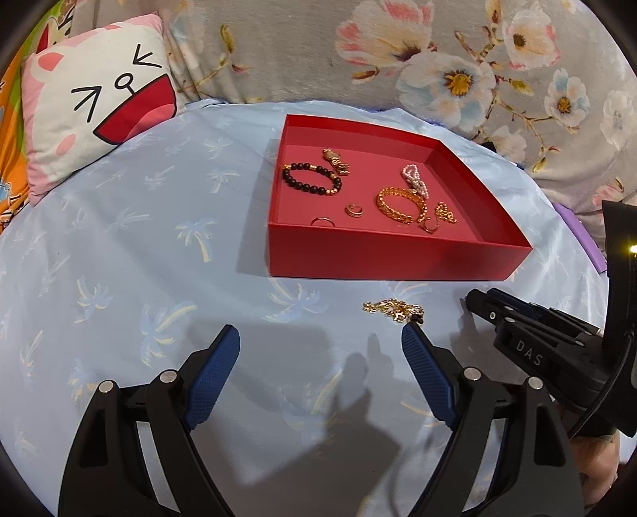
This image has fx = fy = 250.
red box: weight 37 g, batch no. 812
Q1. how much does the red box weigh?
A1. 37 g

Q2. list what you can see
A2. A red box, bracelets, rings, chains, a pillow with a cartoon face, patterned fabrics, and black gripper parts.

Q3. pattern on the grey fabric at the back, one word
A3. Floral

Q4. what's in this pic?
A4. A gripper's two open fingers reach over a pale blue patterned cloth with a gold chain on it, in front of an open box of jewelry.

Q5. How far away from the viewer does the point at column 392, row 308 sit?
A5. Maybe 7 inches.

